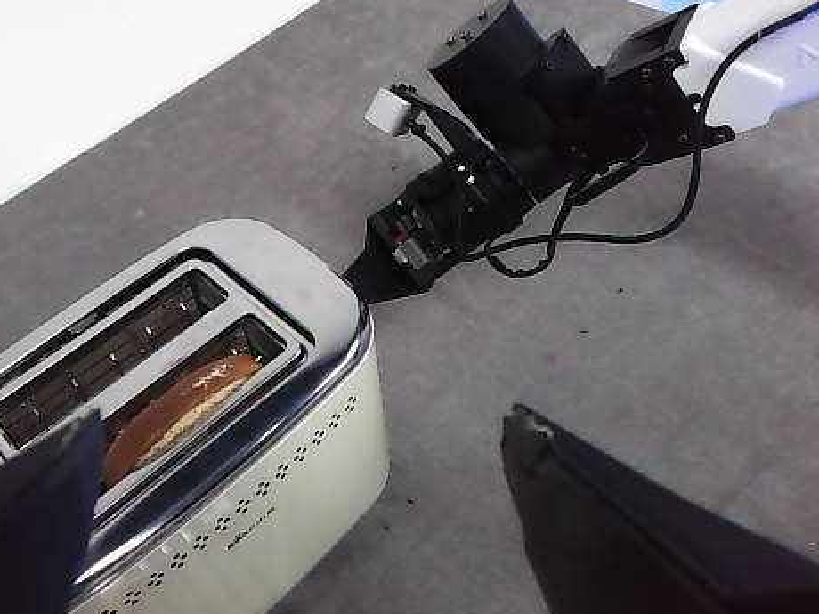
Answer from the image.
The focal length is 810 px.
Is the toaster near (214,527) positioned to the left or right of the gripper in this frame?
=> left
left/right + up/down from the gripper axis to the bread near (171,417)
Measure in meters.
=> left: 0.069 m / down: 0.144 m
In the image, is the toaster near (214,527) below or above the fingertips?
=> below
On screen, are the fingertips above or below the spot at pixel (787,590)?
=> above
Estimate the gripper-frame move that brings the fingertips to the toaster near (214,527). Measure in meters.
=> left: 0.046 m / down: 0.190 m / forward: 0.219 m
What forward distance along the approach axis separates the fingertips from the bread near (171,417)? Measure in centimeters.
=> approximately 24.8 cm
